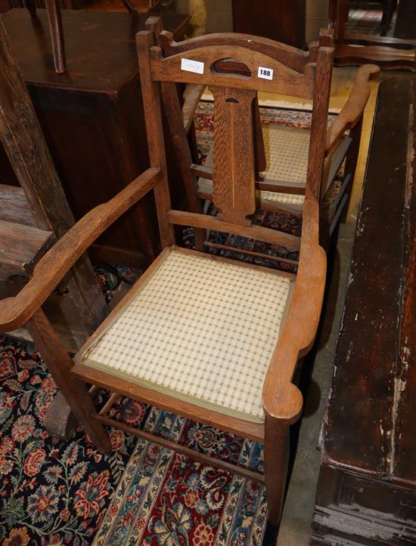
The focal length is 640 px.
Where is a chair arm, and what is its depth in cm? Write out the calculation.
Pixel: (297, 323)
Endpoints: (279, 418), (317, 202)
Size in pixels = sqrt((317 - 279)^2 + (418 - 202)^2) = 219 px
Real size ≈ 43.3 cm
Distance from the camera = focal length * real size / size in pixels = 640 * 43.3 / 219 = 126.5 cm
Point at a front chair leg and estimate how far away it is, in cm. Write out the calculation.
Pixel: (67, 378)
Endpoints: (34, 315), (107, 452)
Size in pixels = sqrt((107 - 34)^2 + (452 - 315)^2) = 155 px
Real size ≈ 36.6 cm
Distance from the camera = focal length * real size / size in pixels = 640 * 36.6 / 155 = 151.1 cm
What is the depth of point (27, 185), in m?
1.457
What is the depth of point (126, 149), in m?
1.873
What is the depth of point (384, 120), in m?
1.746
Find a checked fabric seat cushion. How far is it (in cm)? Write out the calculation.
Pixel: (197, 332)
Endpoints: (84, 352), (282, 319)
Size in pixels = sqrt((282 - 84)^2 + (352 - 319)^2) = 201 px
Real size ≈ 47.3 cm
Distance from the camera = focal length * real size / size in pixels = 640 * 47.3 / 201 = 150.6 cm
